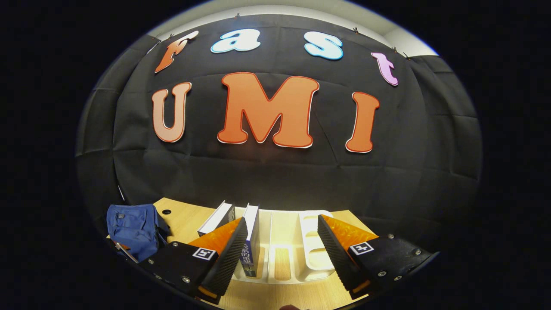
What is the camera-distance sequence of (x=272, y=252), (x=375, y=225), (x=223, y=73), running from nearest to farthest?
(x=272, y=252), (x=223, y=73), (x=375, y=225)

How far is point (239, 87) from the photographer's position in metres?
0.443

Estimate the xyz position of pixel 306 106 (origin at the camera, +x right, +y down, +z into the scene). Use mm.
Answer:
(110, -214, 467)

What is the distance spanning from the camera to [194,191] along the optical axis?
1.889 feet

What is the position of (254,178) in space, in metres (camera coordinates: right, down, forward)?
(-0.090, 0.093, 0.555)

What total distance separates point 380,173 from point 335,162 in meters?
0.301

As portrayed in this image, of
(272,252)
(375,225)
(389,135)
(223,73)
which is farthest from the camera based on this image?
(375,225)

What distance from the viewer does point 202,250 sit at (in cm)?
6.4

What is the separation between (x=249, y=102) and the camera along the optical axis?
1.510 feet

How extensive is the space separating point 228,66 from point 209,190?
0.627 meters

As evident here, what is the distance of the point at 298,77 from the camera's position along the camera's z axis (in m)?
0.437

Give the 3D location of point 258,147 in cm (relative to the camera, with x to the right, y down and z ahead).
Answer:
(-7.0, -4.3, 51.5)

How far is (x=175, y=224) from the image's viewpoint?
0.425 metres

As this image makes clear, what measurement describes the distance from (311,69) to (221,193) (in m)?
0.728

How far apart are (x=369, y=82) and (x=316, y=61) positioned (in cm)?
27.4

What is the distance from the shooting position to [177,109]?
45.1 cm

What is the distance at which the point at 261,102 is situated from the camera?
0.461 metres

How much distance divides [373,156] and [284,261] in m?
0.615

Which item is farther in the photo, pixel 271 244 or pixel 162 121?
pixel 162 121

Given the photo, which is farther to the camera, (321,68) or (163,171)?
(163,171)

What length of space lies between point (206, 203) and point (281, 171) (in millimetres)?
430

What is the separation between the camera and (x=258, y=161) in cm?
53.2

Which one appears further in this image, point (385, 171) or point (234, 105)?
point (385, 171)
